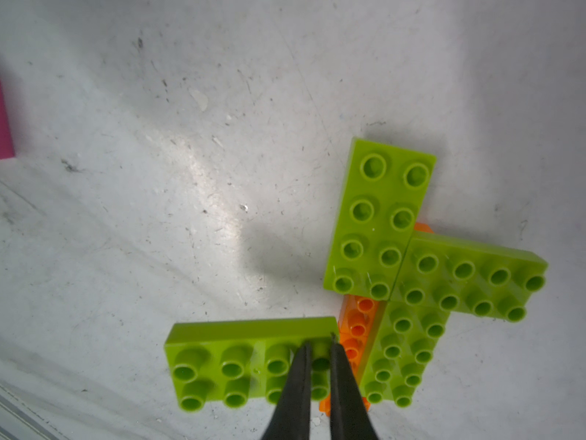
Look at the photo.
If the lime-green lego brick @ (229,361) were picked up and set down at the green brick @ (476,278), which way would it have moved across the image: left or right? Return JSON.
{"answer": "right"}
Estimate the width of the green brick @ (476,278): is it below 20 millimetres? Return JSON.
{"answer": false}
On the screen, to get to the green brick @ (476,278), which vertical direction does the lime-green lego brick @ (229,361) need to take? Return JSON.
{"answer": "up"}
